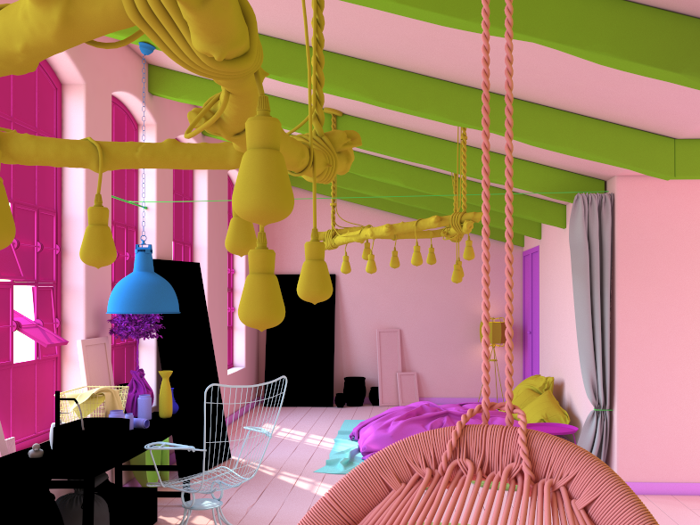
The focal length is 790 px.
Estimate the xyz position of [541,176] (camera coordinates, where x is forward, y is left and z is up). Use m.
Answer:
(7.63, -1.85, 0.83)

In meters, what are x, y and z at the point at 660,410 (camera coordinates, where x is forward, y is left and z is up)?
(7.13, -2.85, -1.36)

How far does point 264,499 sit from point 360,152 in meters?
4.53

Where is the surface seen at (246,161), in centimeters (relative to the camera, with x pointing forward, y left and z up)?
(128, 17, 16)

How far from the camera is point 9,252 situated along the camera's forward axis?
557 centimetres

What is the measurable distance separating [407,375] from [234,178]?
14.1ft

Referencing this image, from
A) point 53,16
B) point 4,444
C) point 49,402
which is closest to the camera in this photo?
point 53,16

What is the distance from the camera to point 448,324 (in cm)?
1329

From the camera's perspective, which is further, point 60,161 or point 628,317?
point 628,317

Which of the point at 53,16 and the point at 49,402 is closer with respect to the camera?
the point at 53,16

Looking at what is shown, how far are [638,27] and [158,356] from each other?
19.6 feet

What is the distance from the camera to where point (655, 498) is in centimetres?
695

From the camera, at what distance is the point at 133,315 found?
6571mm

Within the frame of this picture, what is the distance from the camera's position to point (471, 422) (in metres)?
8.89

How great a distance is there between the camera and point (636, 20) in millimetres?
3619

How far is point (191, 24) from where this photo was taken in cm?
107

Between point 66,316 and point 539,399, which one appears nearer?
point 66,316

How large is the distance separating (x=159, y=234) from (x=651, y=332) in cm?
495

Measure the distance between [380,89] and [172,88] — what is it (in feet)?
9.83

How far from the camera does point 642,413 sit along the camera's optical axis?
7.14 m

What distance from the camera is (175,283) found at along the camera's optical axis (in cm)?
835

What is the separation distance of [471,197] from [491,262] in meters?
3.80

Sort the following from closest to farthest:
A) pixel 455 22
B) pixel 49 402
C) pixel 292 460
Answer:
pixel 455 22 → pixel 49 402 → pixel 292 460
